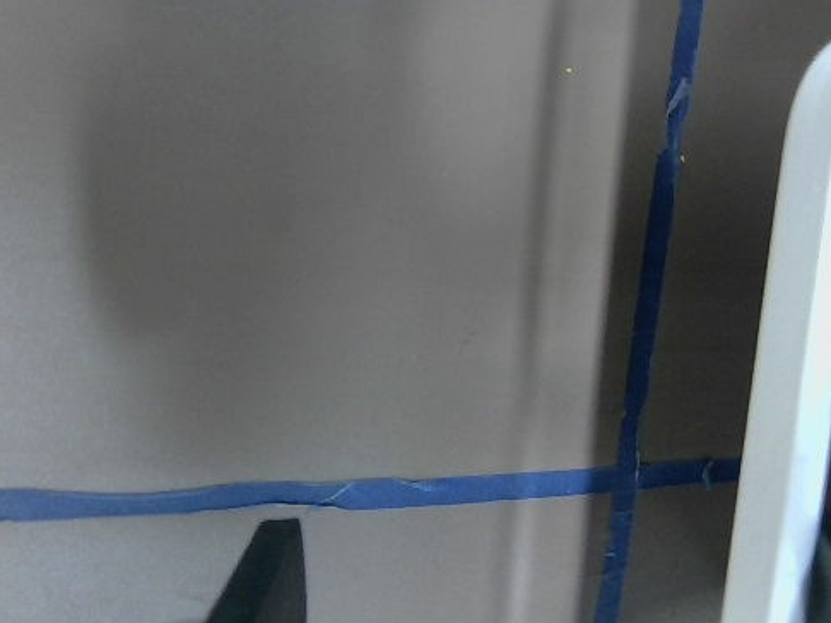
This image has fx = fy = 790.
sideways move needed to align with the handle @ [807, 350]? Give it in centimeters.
Roughly 4.3 cm to the right for the handle @ [807, 350].
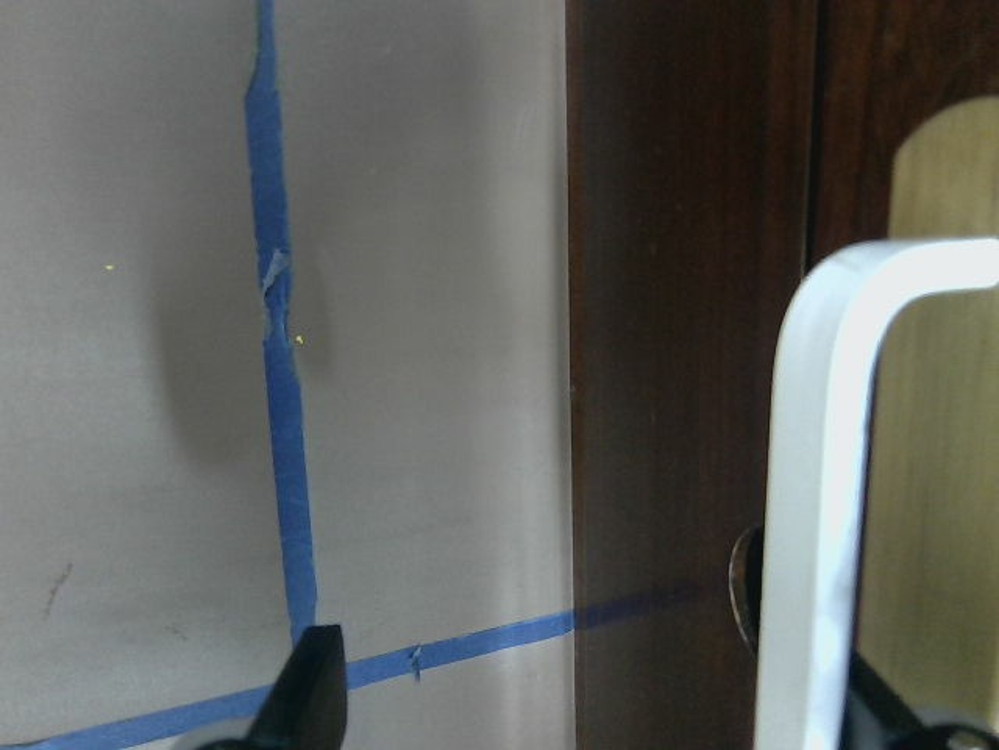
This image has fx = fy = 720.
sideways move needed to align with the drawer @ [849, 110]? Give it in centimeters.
Roughly 5.6 cm to the right for the drawer @ [849, 110].
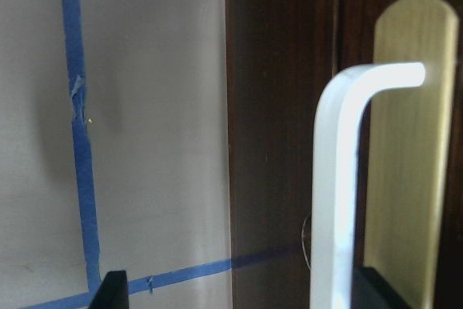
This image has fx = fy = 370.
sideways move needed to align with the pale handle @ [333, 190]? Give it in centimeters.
Roughly 2.7 cm to the right for the pale handle @ [333, 190].
